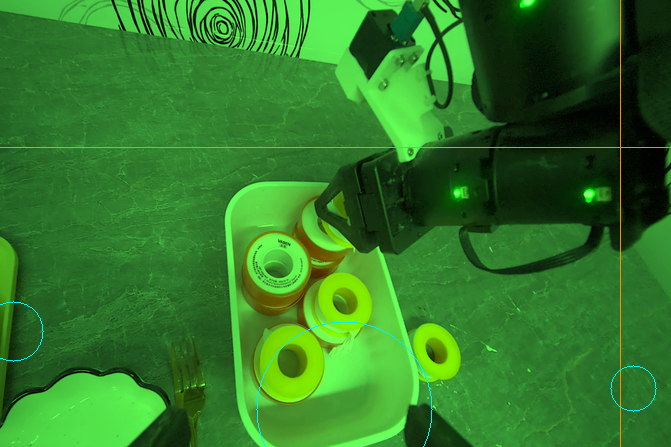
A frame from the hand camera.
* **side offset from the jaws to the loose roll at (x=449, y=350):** right 17.4 cm
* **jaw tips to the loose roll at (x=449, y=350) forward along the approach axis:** 18.3 cm
